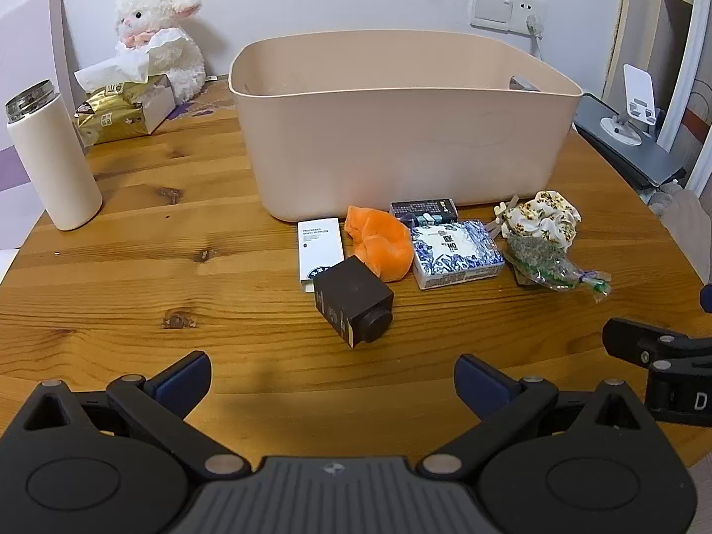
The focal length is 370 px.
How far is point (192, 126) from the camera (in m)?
0.468
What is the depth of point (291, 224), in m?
0.312
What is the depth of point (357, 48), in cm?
37.1
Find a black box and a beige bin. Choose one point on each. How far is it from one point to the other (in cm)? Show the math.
Black box: pixel (354, 300), depth ~ 21.7 cm
Beige bin: pixel (370, 118), depth ~ 22.9 cm
Gap across the image ~ 11.7 cm
Depth gap = 22.9 - 21.7 = 1.2 cm
Distance = sqrt(gap across the image**2 + depth gap**2) = sqrt(11.7**2 + 1.2**2) = 11.8 cm
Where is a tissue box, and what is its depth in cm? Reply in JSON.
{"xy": [451, 253], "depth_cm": 25.2}
